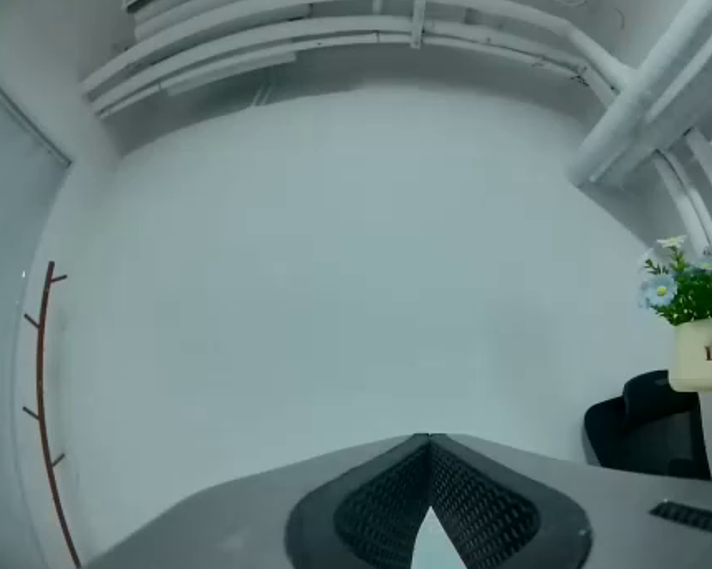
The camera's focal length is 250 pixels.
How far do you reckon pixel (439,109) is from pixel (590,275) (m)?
That's roughly 1.020 m.
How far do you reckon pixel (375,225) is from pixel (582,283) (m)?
That's roughly 0.802 m.
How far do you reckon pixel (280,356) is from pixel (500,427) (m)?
That's roughly 0.699 m.
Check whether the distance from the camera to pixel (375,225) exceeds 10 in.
Yep.
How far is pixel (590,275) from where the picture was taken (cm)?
Somewhere near 69.2 cm.
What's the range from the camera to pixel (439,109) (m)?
Around 1.050 m.
